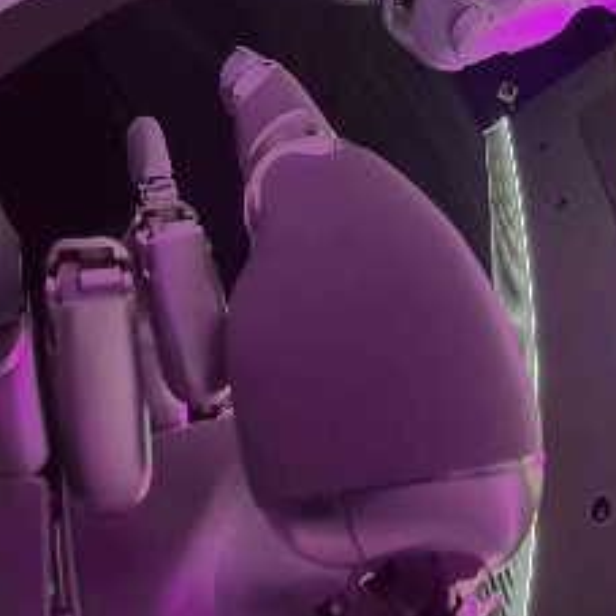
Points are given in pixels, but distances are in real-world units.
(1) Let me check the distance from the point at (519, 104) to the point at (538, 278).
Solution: about 1.35 meters
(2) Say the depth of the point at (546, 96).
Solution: about 2.20 meters
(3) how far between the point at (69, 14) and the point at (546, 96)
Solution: about 2.96 meters
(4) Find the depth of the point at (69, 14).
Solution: about 0.22 meters
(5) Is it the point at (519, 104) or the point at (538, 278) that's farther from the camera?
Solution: the point at (519, 104)
